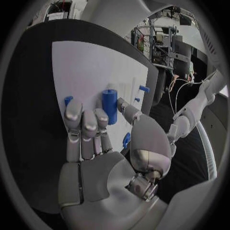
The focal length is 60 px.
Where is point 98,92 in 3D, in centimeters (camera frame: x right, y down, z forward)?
(-3.1, -3.8, 13.1)

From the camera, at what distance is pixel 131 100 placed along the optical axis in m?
0.24

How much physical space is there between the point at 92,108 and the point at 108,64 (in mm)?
85

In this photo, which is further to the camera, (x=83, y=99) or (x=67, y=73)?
(x=83, y=99)

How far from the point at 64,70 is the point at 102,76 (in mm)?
74

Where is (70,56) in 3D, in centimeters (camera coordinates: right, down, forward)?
(-6.5, -7.1, 7.0)

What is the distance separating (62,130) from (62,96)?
5.3 centimetres

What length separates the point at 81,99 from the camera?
109 mm

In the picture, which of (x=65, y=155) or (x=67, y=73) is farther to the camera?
(x=65, y=155)

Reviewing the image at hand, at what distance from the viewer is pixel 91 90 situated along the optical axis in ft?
0.39

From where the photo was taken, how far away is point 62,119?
95mm

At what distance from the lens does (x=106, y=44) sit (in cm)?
10.0

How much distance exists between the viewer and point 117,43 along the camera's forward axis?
0.11m

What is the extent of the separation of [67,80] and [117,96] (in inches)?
4.01

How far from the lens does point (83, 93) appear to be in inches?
4.26

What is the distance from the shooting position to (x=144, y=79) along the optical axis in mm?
274

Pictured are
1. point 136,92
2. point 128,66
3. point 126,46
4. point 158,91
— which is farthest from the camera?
point 158,91
